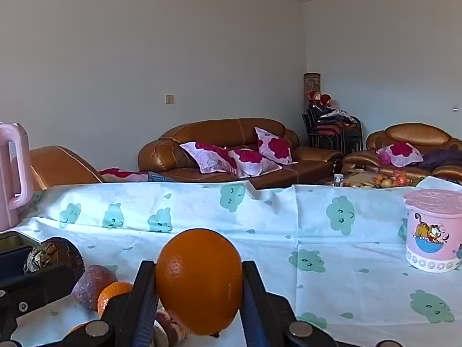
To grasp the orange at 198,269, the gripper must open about 31 mm.
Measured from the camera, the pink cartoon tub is 269 mm away.
